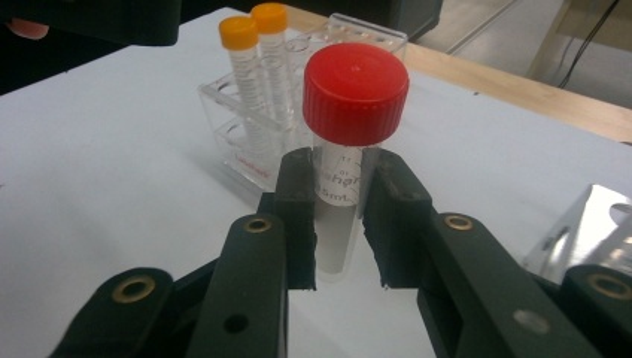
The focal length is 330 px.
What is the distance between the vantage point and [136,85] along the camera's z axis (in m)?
0.364

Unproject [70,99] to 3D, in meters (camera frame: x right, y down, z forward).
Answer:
(-0.265, -0.086, 0.348)

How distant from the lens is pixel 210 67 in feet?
1.266

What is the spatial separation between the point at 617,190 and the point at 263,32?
0.933 ft

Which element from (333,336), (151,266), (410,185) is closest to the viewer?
(410,185)

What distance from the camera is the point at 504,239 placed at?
0.221m

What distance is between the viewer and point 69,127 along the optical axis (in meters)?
0.315

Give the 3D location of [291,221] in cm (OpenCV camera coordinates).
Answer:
(-0.6, 1.0, 7.8)

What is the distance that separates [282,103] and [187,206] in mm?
110

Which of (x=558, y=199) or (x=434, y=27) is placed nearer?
(x=558, y=199)

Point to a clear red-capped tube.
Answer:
[355, 93]

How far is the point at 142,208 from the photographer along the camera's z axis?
0.809 ft

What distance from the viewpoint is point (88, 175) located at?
271 mm

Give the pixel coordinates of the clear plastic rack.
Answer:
(246,152)

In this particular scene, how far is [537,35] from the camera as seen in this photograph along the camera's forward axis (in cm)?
194.6

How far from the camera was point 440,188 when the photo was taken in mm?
253

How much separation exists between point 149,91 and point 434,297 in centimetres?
36.9

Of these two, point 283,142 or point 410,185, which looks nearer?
point 410,185

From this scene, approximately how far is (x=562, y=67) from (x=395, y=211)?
1.582 metres
